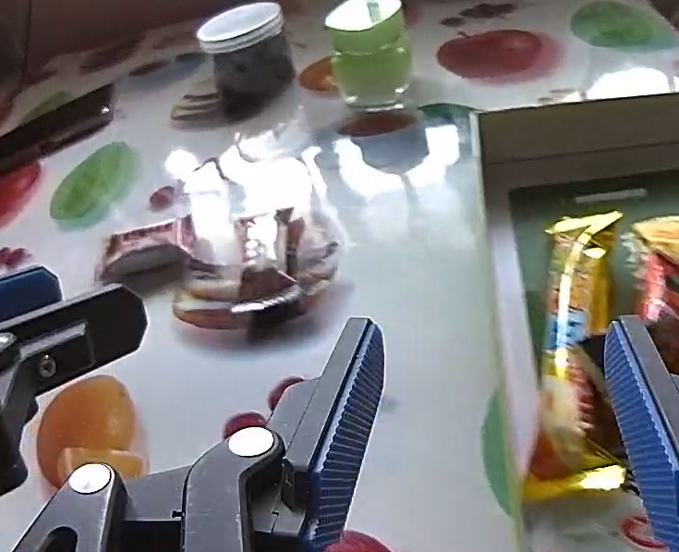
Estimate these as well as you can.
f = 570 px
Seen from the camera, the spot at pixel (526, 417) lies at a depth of 20 cm.
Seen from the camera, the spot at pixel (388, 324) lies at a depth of 25 cm.
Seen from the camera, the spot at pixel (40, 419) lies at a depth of 27 cm.
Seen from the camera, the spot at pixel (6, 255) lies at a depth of 38 cm.
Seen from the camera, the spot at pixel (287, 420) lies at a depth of 9 cm.
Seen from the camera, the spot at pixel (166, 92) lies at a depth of 49 cm.
